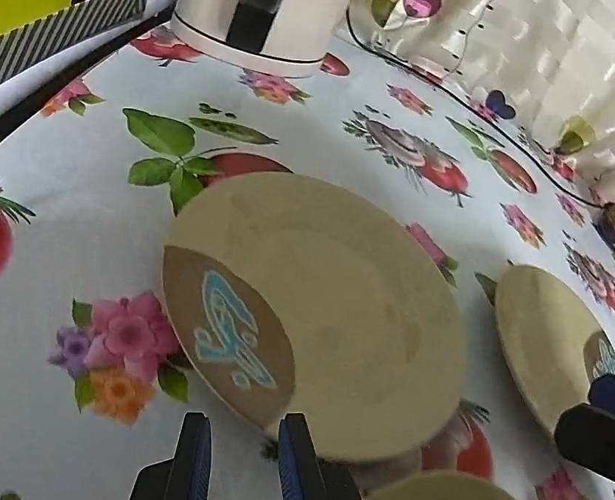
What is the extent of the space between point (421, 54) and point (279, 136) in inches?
13.85

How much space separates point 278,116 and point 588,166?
0.523 m

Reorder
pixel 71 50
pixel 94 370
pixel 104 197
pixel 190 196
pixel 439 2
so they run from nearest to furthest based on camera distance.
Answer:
1. pixel 94 370
2. pixel 104 197
3. pixel 190 196
4. pixel 71 50
5. pixel 439 2

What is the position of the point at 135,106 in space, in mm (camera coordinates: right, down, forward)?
(-102, -92, 258)

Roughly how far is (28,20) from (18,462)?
30.9cm

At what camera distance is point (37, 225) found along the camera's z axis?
0.577 ft

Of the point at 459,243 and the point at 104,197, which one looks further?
the point at 459,243

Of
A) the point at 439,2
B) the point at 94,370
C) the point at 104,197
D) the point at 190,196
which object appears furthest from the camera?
the point at 439,2

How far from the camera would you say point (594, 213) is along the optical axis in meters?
0.543

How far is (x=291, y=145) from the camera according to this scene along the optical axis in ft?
0.958

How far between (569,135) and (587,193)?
91 millimetres

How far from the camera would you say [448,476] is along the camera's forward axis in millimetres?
166

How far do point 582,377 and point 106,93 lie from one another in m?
0.368

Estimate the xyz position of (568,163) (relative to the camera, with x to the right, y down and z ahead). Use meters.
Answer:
(0.396, -0.142, 0.597)

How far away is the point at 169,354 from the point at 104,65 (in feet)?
0.717

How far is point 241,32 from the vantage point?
324mm

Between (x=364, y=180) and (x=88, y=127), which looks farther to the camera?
(x=364, y=180)

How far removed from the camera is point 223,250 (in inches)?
7.61

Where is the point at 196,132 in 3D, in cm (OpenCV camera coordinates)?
(-6.5, -7.2, 26.2)

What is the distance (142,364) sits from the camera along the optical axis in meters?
0.158

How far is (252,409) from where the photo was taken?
5.69 inches

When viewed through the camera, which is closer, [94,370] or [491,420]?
[94,370]

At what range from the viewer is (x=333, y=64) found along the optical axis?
441mm
